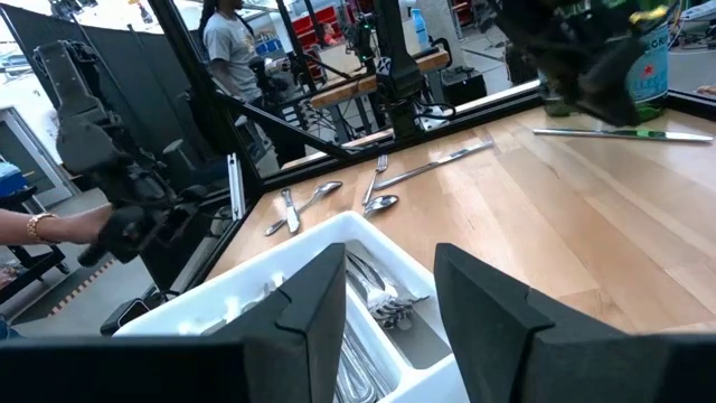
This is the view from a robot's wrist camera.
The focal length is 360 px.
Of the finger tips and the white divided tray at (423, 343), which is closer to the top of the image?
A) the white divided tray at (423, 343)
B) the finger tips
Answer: B
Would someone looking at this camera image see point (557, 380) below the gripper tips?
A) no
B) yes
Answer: B
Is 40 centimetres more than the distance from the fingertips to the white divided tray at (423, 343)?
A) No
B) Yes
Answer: B
